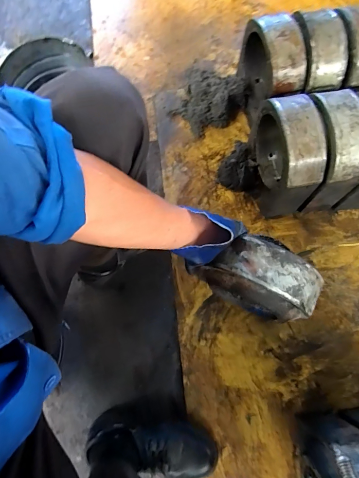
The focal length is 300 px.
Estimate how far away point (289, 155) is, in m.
0.666
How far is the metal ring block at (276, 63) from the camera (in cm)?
79.2
